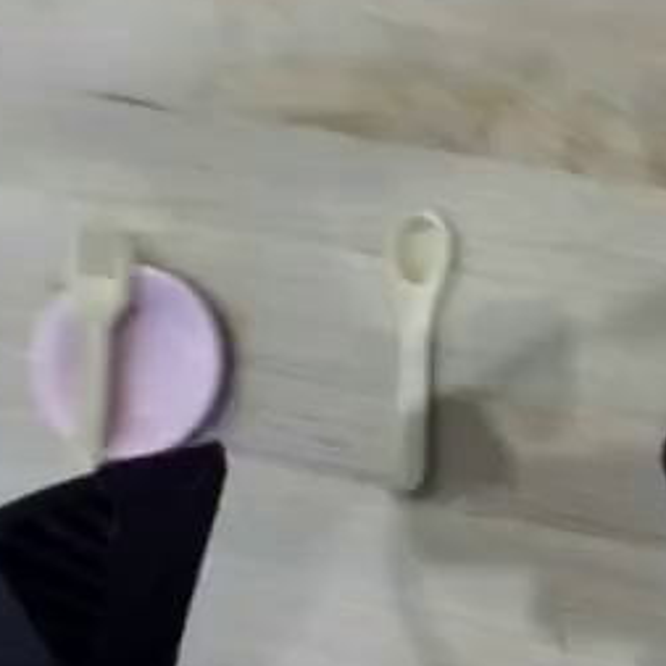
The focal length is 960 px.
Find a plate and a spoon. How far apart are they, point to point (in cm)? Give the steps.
Plate: pixel (130, 359), depth: about 39.5 cm
Spoon: pixel (417, 340), depth: about 37.8 cm
Gap in the image plane: about 11.8 cm
Depth gap = 39.5 - 37.8 = 1.7 cm
Straight-line distance = sqrt(gap in the image plane^2 + depth gap^2) = sqrt(11.8^2 + 1.7^2) = 11.9 cm
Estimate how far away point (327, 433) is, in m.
0.39
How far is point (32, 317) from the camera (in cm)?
40.8
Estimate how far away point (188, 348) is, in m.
0.39
